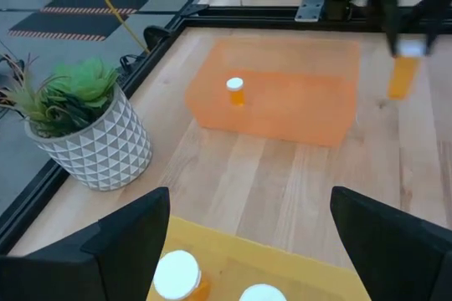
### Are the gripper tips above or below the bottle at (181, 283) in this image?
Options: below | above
above

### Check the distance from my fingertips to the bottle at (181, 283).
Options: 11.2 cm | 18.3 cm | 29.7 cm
18.3 cm

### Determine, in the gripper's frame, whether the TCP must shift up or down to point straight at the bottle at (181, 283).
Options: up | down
down

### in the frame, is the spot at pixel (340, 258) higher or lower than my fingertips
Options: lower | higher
lower

